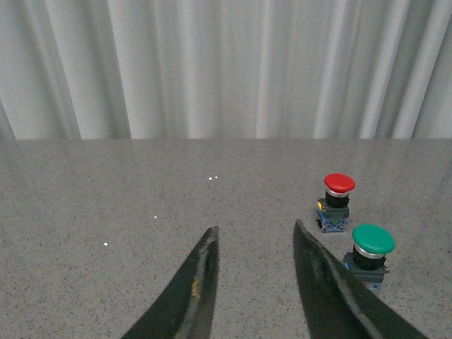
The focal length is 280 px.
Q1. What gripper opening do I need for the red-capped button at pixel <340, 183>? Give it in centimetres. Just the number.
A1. 3.7

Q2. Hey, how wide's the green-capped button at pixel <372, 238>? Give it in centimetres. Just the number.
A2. 3.7

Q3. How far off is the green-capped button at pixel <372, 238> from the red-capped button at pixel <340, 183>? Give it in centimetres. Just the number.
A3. 9.9

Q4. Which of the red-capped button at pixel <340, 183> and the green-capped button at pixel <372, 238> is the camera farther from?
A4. red-capped button

